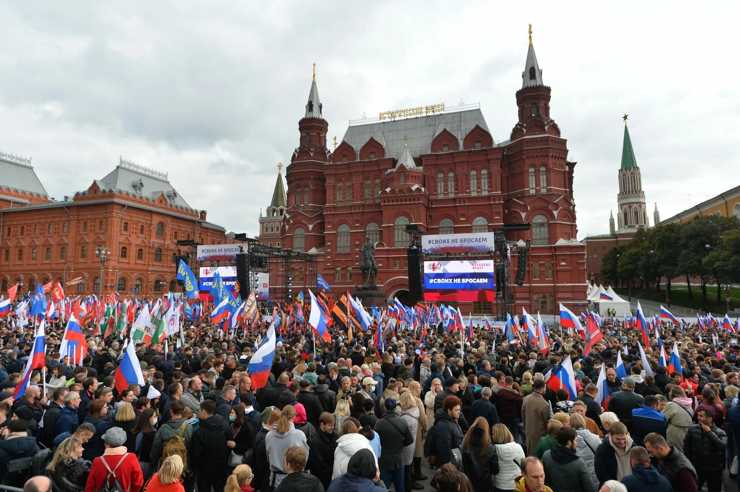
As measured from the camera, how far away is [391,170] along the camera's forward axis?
46.2 metres

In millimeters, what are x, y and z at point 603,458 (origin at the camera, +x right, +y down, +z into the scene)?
(2680, 2445, 5121)

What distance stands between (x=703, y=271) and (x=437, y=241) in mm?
34606

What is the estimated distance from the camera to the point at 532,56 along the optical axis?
154ft

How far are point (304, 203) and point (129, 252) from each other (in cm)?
2187

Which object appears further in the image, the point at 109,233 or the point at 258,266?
the point at 109,233

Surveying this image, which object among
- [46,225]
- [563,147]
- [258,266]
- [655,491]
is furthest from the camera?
[46,225]

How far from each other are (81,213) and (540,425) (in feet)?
199

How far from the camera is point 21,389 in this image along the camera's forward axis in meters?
6.65

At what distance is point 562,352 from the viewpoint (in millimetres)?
13047

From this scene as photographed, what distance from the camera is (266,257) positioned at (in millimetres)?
36469

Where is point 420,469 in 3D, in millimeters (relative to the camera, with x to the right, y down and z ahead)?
(876, 3864, 7688)

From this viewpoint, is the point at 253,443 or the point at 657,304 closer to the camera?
the point at 253,443

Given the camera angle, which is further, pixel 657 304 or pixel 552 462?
pixel 657 304

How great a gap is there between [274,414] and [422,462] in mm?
4185

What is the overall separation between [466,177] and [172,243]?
38.4m

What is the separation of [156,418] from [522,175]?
145 ft

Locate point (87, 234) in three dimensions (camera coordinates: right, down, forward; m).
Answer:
(-33.80, -1.43, 53.34)

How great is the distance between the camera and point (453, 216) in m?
46.7

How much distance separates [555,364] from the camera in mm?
9422

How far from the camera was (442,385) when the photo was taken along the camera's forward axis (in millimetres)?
8289

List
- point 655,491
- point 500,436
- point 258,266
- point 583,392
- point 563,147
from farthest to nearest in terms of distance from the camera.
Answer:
point 563,147 → point 258,266 → point 583,392 → point 500,436 → point 655,491

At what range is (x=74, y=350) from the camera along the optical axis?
985 centimetres
